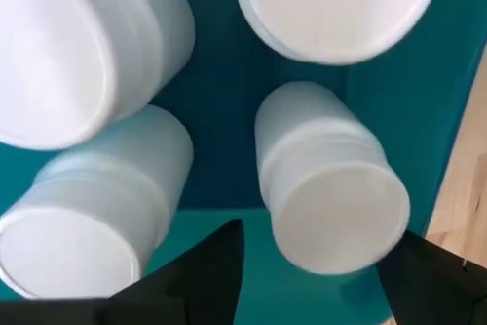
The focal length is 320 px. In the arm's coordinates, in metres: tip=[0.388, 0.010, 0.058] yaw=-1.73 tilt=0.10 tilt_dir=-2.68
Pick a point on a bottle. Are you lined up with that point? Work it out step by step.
Bottle: at (329, 190)
Spot straight below the gripper: (310, 235)
Gap right in the image ≈ 0.000 m
Gap up in the image ≈ 0.030 m
Image right, in the arm's axes = (cos(yaw), sin(yaw)) = (cos(-1.73), sin(-1.73)) = (-0.159, -0.987)
Image up, in the arm's axes = (-sin(yaw), cos(yaw)) = (0.987, -0.159)
Move = gap right × image right + gap up × image up = 0.000 × (-0.159, -0.987) + 0.030 × (0.987, -0.159) = (0.030, -0.005) m
Goal = tip + move = (0.388, 0.010) + (0.030, -0.005) = (0.418, 0.005) m
Length of the move = √(0.030² + (-0.005)²) = 0.030 m
Lined up (within 0.02 m)? 0.030 ≥ 0.02, so no
